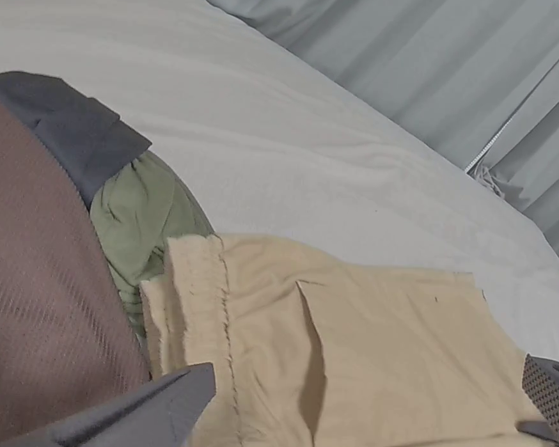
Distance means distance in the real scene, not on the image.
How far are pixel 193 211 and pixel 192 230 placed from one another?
0.084 ft

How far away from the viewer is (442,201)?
723 millimetres

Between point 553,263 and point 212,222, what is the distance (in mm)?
1295

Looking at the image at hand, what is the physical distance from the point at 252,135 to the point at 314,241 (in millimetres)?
183

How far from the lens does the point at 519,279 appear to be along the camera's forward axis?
0.63 meters

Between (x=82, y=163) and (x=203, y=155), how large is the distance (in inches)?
6.61

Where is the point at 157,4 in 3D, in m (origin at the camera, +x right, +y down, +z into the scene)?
(-0.291, -0.468, 0.644)

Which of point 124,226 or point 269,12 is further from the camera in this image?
point 269,12

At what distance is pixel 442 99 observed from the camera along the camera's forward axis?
1057 millimetres

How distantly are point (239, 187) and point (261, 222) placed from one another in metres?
0.05

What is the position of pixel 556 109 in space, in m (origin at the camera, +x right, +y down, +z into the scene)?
(1.095, -0.464, 0.986)

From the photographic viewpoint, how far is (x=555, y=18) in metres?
0.77

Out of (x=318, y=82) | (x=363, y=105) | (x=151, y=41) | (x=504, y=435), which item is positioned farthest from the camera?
(x=363, y=105)

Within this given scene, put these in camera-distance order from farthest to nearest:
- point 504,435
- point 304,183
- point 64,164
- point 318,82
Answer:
point 318,82 > point 304,183 > point 504,435 > point 64,164

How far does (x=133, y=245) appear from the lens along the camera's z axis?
21.5 centimetres

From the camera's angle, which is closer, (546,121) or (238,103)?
(238,103)

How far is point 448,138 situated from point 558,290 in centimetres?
70.0

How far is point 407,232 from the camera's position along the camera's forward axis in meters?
0.50

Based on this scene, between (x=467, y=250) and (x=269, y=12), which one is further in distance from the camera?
(x=269, y=12)

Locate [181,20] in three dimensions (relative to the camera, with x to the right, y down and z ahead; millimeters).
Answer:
(-231, -431, 654)

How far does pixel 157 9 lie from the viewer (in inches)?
24.38

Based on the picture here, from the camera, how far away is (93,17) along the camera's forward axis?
0.45 m

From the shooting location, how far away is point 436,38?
0.92 metres
